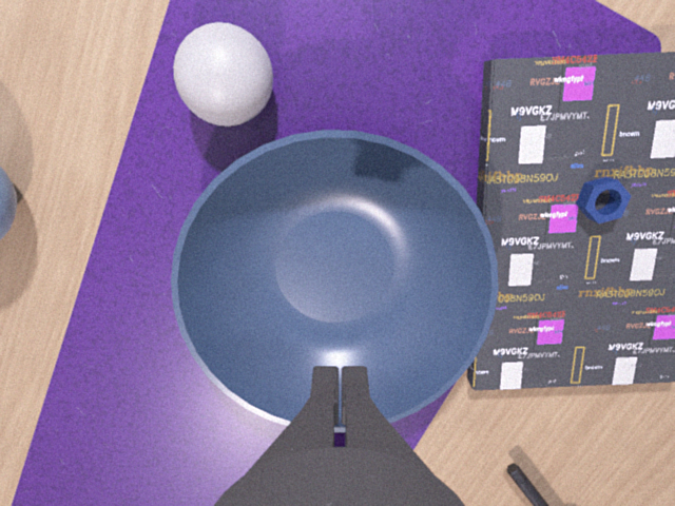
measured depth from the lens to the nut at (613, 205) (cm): 23.2
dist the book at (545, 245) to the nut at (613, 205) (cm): 3.6
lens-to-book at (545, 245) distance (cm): 24.3
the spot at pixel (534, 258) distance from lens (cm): 24.5
